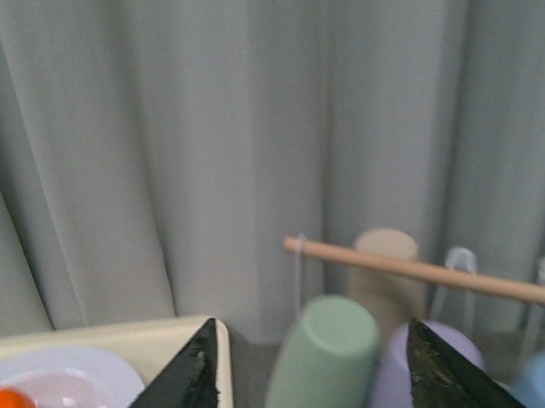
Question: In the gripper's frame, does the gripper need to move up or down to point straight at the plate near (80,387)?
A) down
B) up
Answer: A

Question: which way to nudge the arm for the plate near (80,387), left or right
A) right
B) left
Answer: B

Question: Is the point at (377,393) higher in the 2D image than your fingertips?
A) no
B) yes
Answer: A

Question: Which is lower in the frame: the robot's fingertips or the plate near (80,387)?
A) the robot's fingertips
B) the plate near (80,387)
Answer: B

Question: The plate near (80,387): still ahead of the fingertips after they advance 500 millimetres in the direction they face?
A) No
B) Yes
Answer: A

